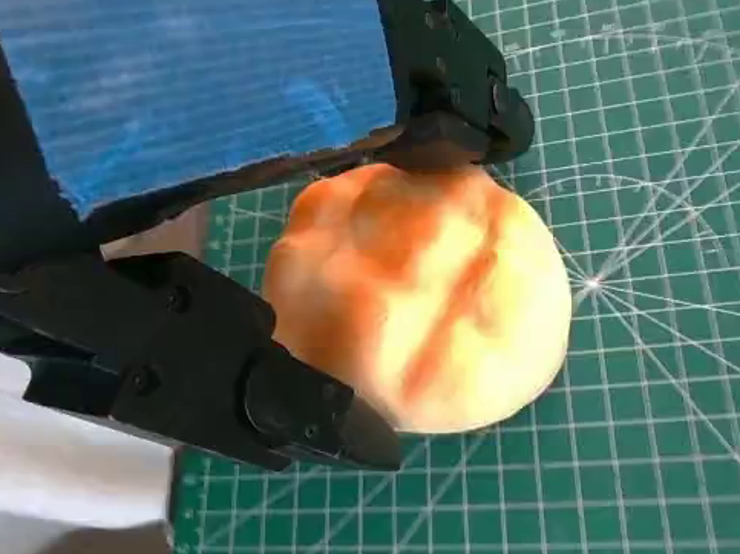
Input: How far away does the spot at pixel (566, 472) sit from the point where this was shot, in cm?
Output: 15.0 cm
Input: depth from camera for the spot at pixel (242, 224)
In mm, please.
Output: 217 mm
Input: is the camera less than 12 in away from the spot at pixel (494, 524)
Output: Yes
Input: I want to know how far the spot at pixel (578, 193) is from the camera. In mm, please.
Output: 178 mm
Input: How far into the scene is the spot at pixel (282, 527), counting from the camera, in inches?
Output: 6.7 in
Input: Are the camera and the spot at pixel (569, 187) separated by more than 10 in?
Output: No
